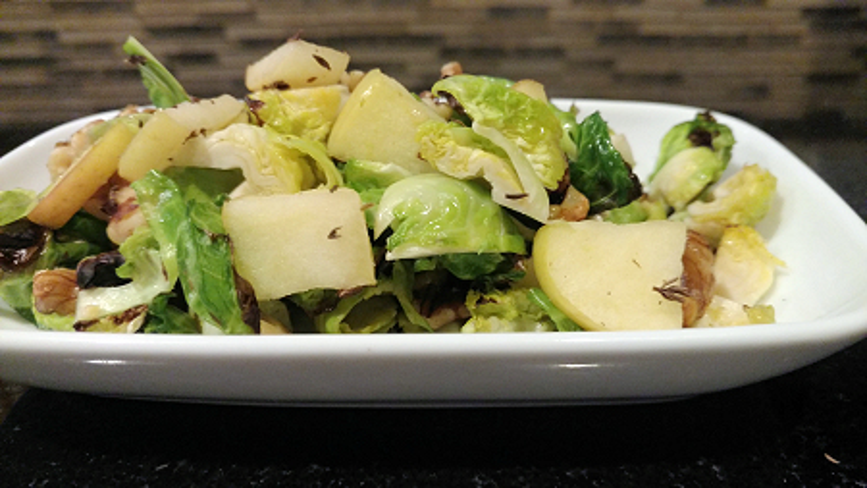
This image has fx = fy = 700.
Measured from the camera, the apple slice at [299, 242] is 140 mm away.
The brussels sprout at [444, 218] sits 146 mm from the camera.
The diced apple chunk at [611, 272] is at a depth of 145 mm.
